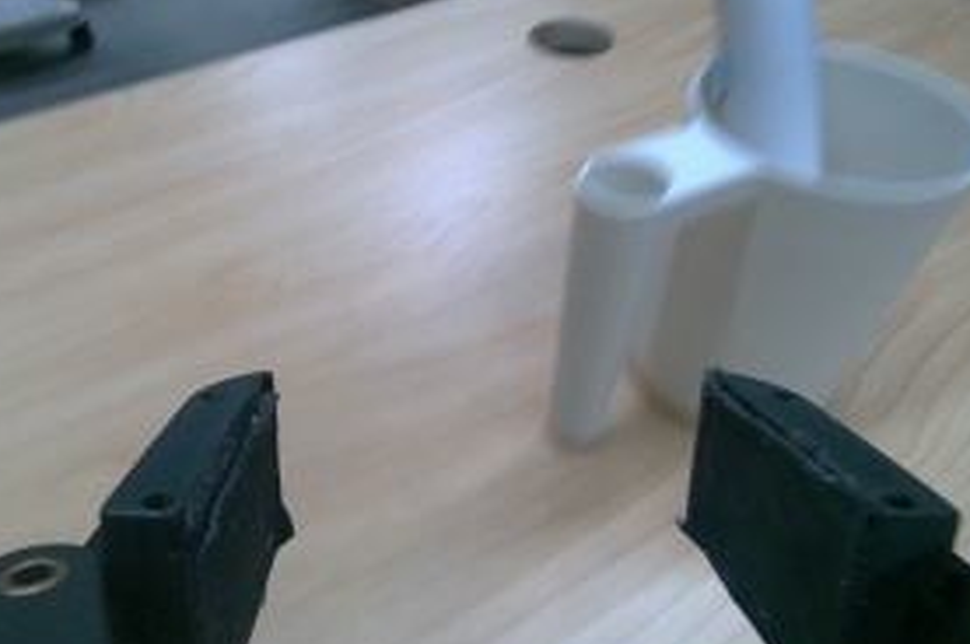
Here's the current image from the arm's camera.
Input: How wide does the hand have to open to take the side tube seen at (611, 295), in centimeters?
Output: About 1.9 cm.
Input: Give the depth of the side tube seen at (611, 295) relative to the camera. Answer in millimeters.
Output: 187 mm, roughly.
